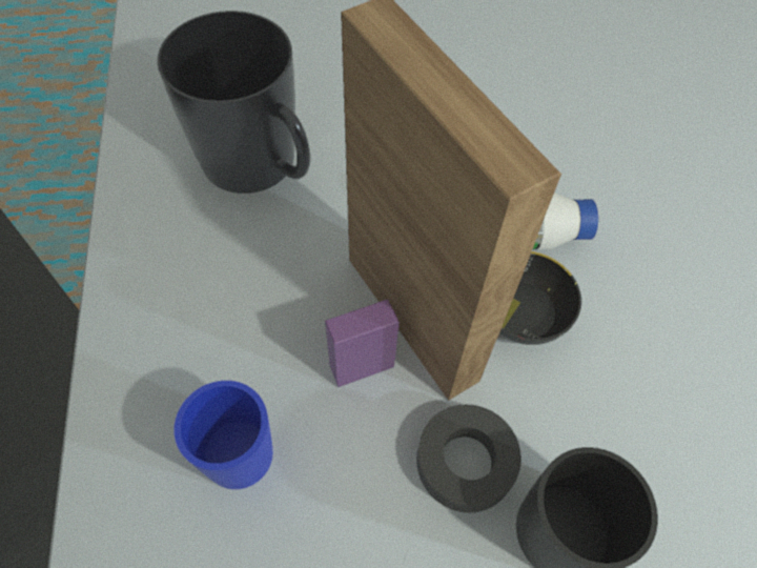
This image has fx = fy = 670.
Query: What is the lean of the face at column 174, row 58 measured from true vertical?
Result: 2°
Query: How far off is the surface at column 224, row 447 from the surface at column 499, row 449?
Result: 0.17 m
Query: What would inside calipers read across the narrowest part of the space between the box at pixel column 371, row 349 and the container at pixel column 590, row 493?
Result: 0.11 m
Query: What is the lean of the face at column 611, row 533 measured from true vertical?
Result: 4°
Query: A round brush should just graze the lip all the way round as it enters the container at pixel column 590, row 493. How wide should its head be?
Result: 0.06 m
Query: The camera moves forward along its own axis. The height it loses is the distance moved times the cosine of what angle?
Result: 31°
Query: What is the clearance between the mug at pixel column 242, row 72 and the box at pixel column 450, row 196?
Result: 0.06 m
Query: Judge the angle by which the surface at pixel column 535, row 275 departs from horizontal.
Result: 54°
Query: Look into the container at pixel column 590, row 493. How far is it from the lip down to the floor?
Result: 0.07 m
